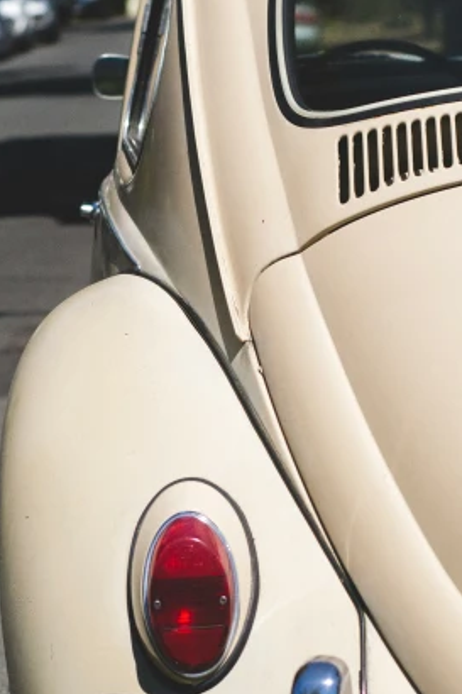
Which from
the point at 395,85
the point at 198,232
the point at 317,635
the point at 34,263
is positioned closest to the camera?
the point at 317,635

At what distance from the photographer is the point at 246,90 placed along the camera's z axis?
351 centimetres

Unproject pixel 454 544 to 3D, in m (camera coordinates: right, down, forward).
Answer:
(0.34, 0.30, 2.79)

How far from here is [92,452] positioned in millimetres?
3068

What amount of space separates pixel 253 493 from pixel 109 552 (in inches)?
10.0

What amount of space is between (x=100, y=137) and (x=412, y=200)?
18.5 m

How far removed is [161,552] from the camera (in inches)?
112

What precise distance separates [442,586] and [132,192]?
4.84ft

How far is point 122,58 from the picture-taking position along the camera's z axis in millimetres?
5353

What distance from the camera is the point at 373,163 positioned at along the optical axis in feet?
10.7

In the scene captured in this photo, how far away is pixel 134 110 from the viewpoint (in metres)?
4.55

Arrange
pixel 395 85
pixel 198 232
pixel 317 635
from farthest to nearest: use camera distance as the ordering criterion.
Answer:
pixel 395 85
pixel 198 232
pixel 317 635

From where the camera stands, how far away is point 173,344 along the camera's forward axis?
3.24 m

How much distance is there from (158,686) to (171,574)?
182mm

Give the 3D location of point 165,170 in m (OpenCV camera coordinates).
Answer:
(-0.13, -0.35, 3.62)

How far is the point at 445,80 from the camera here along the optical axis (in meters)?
4.25

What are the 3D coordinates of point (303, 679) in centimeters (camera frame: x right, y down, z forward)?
(10, 46, 247)

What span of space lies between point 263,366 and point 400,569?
1.49 feet

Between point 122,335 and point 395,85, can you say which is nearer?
point 122,335

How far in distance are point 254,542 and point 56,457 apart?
16.9 inches

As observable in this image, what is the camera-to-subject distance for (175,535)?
284 cm

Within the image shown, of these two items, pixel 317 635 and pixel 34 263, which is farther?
pixel 34 263

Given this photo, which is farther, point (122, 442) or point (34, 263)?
point (34, 263)
